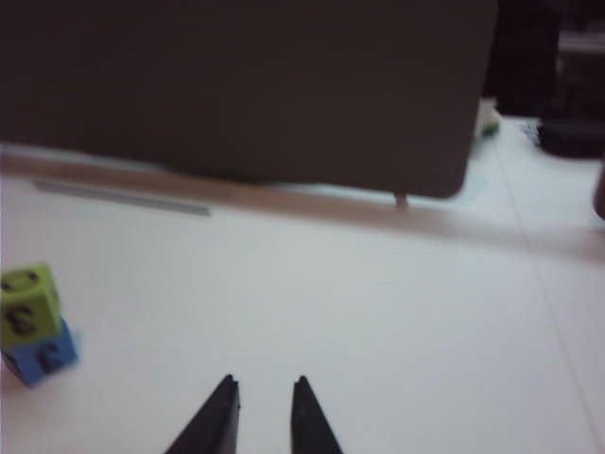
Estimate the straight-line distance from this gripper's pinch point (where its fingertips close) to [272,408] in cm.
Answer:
33.8

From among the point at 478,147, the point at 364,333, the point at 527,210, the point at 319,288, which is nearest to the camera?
the point at 364,333

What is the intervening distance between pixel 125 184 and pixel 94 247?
23.9cm

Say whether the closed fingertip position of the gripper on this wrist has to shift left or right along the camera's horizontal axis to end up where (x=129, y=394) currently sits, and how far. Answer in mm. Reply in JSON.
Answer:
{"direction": "left", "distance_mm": 162}

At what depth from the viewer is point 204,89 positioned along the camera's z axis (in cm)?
77.1

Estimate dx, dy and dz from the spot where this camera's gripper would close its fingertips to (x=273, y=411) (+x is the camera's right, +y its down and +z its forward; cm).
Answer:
(-2.3, 13.6, 30.6)

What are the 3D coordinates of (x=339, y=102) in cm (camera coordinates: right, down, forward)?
(5.3, -20.6, 72.1)

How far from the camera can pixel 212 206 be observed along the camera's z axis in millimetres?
777

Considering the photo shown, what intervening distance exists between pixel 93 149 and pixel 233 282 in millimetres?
536

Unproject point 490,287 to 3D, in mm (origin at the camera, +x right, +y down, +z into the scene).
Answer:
(246, 83, 583)

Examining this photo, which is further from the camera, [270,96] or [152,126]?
[152,126]

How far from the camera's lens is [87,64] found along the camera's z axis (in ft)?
2.64

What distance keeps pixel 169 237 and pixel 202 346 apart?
253 millimetres

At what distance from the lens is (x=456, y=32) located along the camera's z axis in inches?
24.74

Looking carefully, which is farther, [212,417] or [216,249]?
[216,249]

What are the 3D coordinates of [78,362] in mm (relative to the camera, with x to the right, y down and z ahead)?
(-238, 143, 449)

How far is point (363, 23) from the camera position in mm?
652

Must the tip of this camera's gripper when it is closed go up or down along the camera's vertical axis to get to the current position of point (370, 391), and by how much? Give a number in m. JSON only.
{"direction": "down", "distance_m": 0.126}

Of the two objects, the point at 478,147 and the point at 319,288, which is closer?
the point at 319,288

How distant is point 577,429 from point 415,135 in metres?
0.47

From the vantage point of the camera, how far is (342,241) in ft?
2.23

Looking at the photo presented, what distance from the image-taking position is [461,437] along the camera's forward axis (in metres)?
0.38

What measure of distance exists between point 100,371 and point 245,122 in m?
0.49

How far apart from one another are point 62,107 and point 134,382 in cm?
67.3

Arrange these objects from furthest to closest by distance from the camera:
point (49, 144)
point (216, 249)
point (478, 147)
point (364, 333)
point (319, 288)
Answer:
point (478, 147) > point (49, 144) > point (216, 249) > point (319, 288) > point (364, 333)

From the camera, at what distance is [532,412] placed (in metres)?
0.41

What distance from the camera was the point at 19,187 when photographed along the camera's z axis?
0.83 metres
